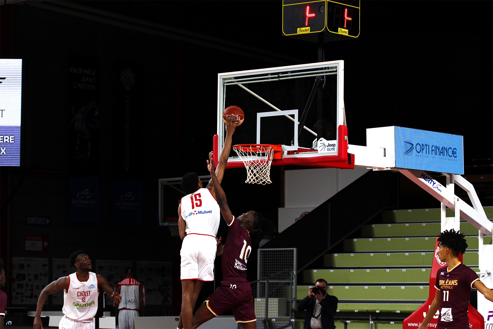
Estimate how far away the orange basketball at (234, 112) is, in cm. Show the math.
Edges: (222, 116), (244, 116)
Actual size ≈ 25.1 cm
Size in pixels = 244 − 222 = 22 px
Focal length ≈ 1400 px
Distance from the camera = focal length × actual size ÷ size in pixels = 1400 × 25.1 ÷ 22 = 1597.3 cm
